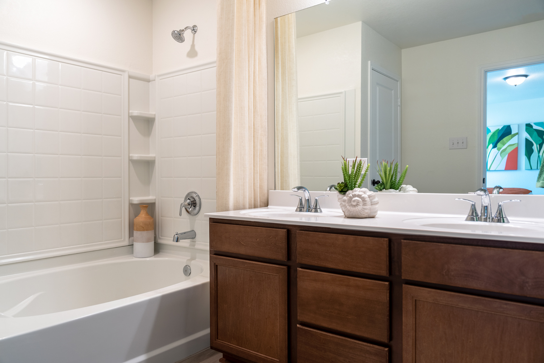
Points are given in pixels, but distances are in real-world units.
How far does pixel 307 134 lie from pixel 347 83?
0.38m

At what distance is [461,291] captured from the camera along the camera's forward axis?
113 centimetres

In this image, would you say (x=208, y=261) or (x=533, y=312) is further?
(x=208, y=261)

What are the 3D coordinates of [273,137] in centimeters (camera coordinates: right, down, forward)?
(1, -29, 232)

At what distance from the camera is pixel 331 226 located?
4.65 ft

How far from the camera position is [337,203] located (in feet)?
6.66

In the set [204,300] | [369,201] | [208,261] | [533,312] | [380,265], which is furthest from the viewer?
[208,261]

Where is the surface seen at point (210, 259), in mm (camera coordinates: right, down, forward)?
(-314, 400, 1822)

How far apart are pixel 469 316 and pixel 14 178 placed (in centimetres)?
239

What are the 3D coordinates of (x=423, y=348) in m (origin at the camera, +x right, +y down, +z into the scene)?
(0.51, 0.56, 1.20)

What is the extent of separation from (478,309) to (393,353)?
343mm

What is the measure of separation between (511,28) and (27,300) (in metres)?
2.83

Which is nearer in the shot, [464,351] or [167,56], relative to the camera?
[464,351]

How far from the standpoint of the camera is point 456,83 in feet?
5.57

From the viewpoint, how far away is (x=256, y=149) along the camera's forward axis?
2.16 meters

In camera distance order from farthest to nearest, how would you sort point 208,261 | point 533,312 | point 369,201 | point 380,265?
point 208,261
point 369,201
point 380,265
point 533,312

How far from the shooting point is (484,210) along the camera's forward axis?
1.47m

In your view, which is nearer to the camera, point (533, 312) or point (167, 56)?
point (533, 312)

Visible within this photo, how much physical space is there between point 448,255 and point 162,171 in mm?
2133

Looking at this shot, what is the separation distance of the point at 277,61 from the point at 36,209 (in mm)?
1764

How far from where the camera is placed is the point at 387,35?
6.22 ft

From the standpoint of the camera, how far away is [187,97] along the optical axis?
259 cm

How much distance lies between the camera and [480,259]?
3.59 feet
